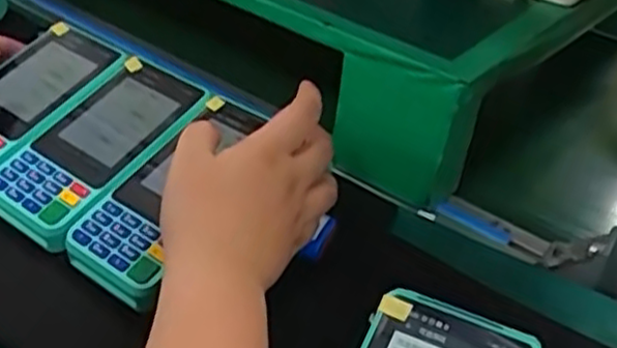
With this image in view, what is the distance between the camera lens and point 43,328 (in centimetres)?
39.5

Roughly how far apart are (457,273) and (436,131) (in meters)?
0.096

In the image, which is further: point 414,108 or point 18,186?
point 414,108

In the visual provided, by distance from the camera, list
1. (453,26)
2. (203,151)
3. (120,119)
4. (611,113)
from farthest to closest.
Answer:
(611,113), (453,26), (120,119), (203,151)

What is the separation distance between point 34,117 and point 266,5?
7.24 inches

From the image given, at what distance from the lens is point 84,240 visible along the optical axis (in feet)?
1.398

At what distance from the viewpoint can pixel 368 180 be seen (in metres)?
0.557

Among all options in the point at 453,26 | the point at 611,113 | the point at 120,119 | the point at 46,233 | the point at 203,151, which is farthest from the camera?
the point at 611,113

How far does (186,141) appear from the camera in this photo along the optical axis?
40.2 centimetres

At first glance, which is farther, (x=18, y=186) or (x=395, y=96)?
(x=395, y=96)

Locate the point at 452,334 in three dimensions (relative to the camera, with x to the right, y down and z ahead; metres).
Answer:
(0.067, 0.074, 0.345)

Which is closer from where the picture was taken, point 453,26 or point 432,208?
point 432,208

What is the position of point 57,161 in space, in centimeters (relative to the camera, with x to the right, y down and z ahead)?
(-15.7, -0.8, 46.2)

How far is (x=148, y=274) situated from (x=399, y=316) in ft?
0.459

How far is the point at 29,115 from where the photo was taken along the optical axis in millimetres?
499

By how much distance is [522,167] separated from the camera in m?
0.759

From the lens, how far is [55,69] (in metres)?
0.521

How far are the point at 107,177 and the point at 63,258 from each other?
5.5 centimetres

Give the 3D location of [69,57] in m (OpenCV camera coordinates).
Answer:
(-0.170, -0.083, 0.528)

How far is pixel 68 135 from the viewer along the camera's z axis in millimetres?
476

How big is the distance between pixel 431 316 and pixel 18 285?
0.231 meters

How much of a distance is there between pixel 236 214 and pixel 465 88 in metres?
0.186

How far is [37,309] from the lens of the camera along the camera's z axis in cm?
40.4
